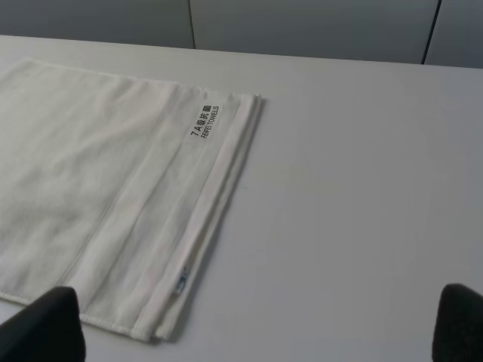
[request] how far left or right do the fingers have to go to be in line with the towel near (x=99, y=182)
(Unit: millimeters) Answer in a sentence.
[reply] Compared with the fingertips, the towel sits off to the side by 158 mm to the left.
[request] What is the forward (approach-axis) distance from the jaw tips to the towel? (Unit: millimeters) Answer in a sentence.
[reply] In the gripper's forward direction, the gap from the tips to the towel measures 365 mm.
